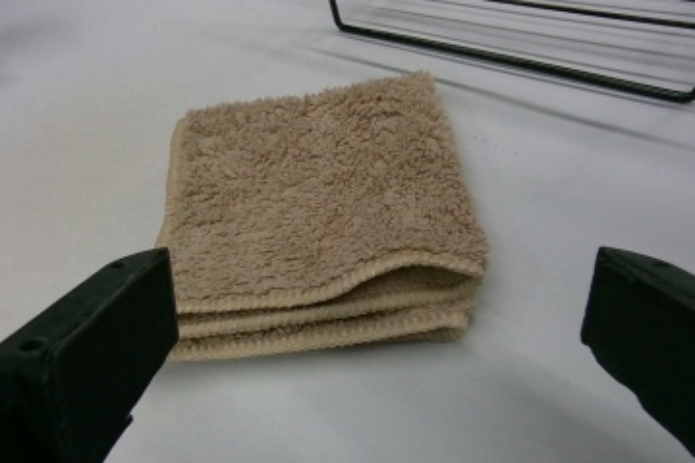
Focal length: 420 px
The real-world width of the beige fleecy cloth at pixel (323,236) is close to 12.0 centimetres.
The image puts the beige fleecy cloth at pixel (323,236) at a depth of 14.7 centimetres.
